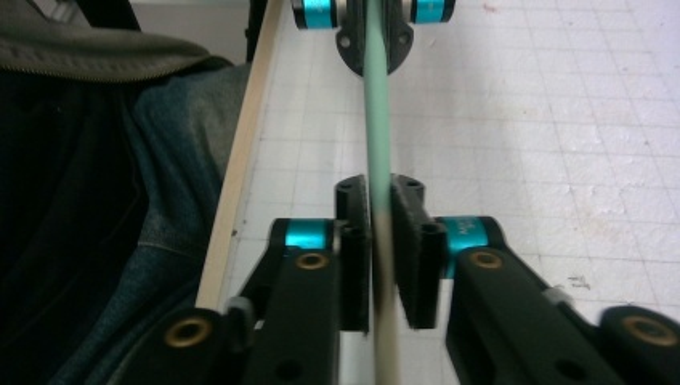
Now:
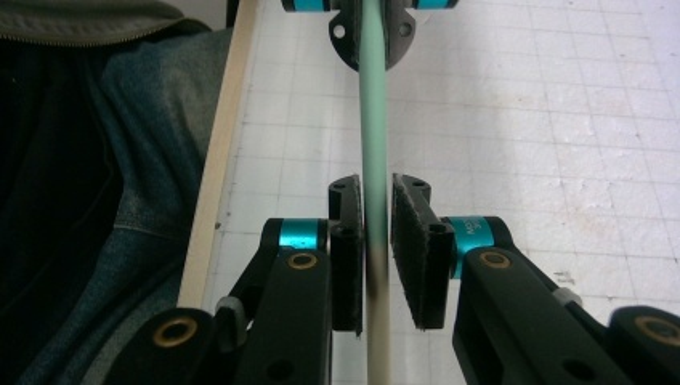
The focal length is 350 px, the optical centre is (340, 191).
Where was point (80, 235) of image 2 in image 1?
[107, 250]
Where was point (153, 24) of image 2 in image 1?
[181, 61]
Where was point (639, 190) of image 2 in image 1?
[652, 195]
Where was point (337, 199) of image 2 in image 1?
[344, 199]
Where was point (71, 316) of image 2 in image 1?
[94, 330]
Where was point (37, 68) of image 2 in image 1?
[79, 100]
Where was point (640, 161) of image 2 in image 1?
[651, 167]
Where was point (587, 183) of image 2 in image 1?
[598, 189]
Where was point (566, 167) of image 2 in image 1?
[575, 174]
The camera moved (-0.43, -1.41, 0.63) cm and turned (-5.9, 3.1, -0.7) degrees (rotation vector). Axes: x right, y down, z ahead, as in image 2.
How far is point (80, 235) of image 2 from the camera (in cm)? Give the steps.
In image 1: (107, 250)
Lens distortion: small
Corrected for the turn = (107, 250) rotated by (5.9, -3.1, 0.7) degrees = (81, 212)
Parallax in y = 212 - 235 = -23 px
Pixels from centre = 212 - 191 = 21 px
Depth = (focal length · move down - pixels from centre · move ahead) / parallax = (350 · (-1.41) - 21 · 0.63) / (-23) = (-493.5 - 13.23) / (-23) = -506.73 / (-23) = 22.0 cm
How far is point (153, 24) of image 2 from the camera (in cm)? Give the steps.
In image 1: (181, 61)
Lens distortion: small
Corrected for the turn = (181, 61) rotated by (5.9, -3.1, 0.7) degrees = (151, 12)
Parallax in y = 12 - 24 = -12 px
Pixels from centre = 12 - 191 = -179 px
Depth = (focal length · move down - pixels from centre · move ahead) / parallax = (350 · (-1.41) - (-179) · 0.63) / (-12) = (-493.5 - (-112.77)) / (-12) = -380.73 / (-12) = 31.7 cm
